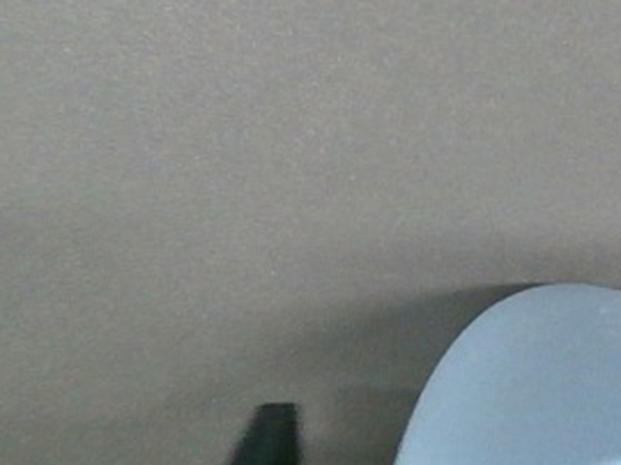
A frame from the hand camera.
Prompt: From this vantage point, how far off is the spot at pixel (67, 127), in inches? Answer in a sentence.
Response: The depth of the spot at pixel (67, 127) is 7.5 inches.

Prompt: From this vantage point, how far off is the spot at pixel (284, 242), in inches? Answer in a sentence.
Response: The depth of the spot at pixel (284, 242) is 7.5 inches.

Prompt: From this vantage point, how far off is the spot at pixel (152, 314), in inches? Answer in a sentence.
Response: The depth of the spot at pixel (152, 314) is 7.7 inches.

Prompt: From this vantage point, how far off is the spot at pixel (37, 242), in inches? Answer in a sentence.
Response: The depth of the spot at pixel (37, 242) is 7.7 inches.

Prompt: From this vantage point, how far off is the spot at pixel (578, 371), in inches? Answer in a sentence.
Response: The depth of the spot at pixel (578, 371) is 5.6 inches.

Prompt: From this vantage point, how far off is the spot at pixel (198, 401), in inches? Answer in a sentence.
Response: The depth of the spot at pixel (198, 401) is 7.8 inches.

